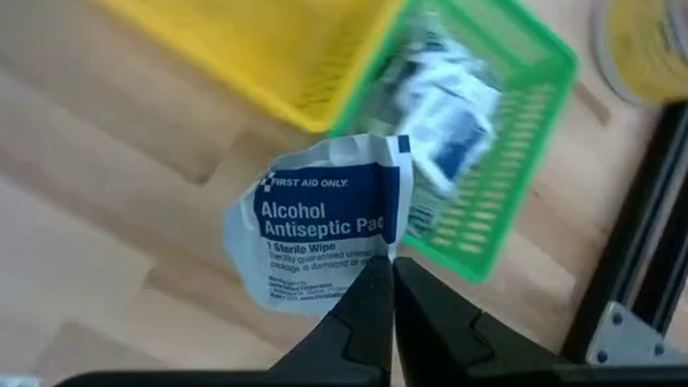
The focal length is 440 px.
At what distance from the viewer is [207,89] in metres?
0.24

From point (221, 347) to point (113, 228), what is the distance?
0.08 metres

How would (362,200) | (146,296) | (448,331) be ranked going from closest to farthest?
1. (448,331)
2. (362,200)
3. (146,296)

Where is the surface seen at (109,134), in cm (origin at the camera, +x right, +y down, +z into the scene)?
(-11.8, -2.9, 22.4)

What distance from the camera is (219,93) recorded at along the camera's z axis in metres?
0.24

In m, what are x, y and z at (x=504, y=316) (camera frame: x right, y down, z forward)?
(0.115, 0.088, 0.304)

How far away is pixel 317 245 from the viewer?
10.6 cm

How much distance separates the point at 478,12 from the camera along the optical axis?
259 millimetres

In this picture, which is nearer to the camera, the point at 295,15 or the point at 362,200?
the point at 362,200

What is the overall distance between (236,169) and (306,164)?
0.15m

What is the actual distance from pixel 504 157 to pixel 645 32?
15.1 cm

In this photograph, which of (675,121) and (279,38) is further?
(675,121)

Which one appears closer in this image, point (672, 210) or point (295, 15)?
point (295, 15)

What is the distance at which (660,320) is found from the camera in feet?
1.09

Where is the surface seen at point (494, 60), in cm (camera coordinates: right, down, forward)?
(9.8, -8.7, 28.4)

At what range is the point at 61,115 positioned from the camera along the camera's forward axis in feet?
0.71

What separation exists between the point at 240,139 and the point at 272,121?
0.02 meters

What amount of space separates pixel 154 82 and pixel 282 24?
0.08 metres

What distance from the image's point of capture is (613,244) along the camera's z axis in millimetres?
336

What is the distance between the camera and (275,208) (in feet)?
0.35

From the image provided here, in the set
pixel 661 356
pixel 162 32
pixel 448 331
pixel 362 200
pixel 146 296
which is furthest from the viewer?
pixel 661 356

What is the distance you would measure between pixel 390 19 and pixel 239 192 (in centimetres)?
12.0

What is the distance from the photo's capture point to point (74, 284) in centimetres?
21.6
